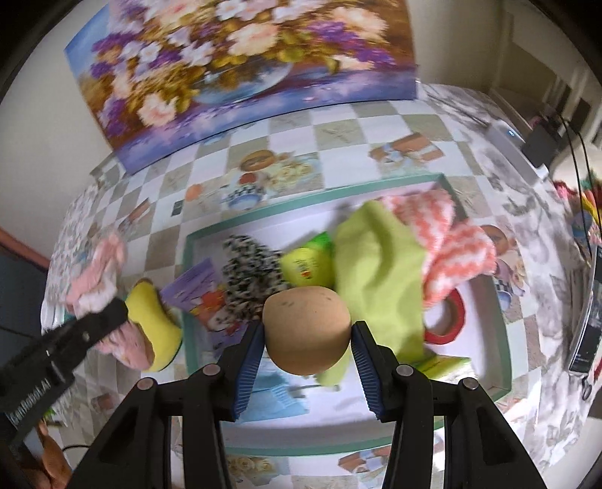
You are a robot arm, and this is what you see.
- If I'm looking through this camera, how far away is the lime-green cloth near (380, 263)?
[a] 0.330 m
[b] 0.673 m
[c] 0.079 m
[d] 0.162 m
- d
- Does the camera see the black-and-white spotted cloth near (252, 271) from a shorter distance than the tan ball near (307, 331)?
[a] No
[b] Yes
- a
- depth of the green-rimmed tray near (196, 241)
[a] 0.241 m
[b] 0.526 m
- a
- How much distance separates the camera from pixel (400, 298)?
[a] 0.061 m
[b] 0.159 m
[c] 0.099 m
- b
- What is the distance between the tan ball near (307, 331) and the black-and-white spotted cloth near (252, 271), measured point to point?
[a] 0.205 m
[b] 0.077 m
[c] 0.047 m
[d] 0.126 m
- b
